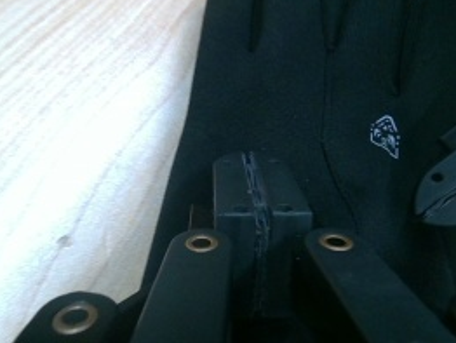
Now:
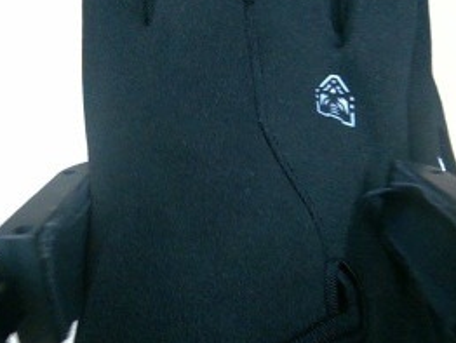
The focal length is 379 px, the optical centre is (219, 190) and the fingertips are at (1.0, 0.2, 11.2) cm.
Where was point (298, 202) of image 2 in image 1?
[342, 204]
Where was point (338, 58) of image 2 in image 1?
[393, 104]
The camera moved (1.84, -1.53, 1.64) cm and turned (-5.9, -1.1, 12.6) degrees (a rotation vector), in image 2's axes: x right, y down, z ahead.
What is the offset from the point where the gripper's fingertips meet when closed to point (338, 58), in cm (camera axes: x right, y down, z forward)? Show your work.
Match in image 1: (393, 104)
Lens distortion: small
Without the rotation = (393, 104) rotated by (5.9, 1.1, -12.6) degrees = (380, 22)
Disparity in x = 380 − 338 = 42 px
Pixels from centre = 380 − 219 = 161 px
Depth = (focal length × move right − pixels from centre × move ahead) / disparity = (379 × 1.84 − 161 × 1.64) / 42 = (697.36 − 264.04) / 42 = 433.32 / 42 = 10.3 cm
Right of the camera = (x − centre x) × depth / focal length = (338 − 219) × 10.3 / 379 = 3.2 cm
Down from the camera = (y − centre y) × depth / focal length = (58 − 190) × 10.3 / 379 = -3.6 cm
Offset = (right, down, depth) − fingertips = (3.2, -3.6, 10.3) − (1.0, 0.2, 11.2) = (2.2, -3.8, -0.9) cm
Between the fingers? no
